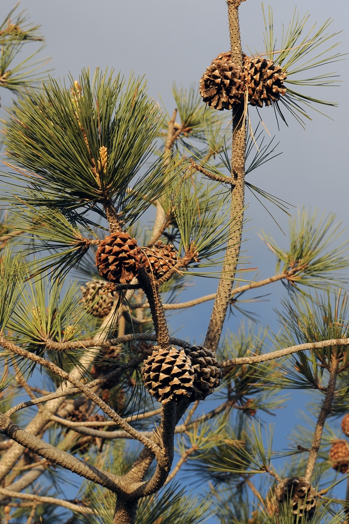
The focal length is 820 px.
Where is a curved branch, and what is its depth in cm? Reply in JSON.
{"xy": [109, 342], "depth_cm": 161.4}
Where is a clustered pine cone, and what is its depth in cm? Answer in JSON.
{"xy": [242, 81], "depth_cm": 167.3}
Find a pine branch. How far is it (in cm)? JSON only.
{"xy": [323, 416], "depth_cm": 200.0}
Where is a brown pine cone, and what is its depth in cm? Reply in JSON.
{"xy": [222, 83], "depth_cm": 166.3}
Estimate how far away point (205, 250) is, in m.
1.569
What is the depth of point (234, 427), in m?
2.465
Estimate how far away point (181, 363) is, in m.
1.468
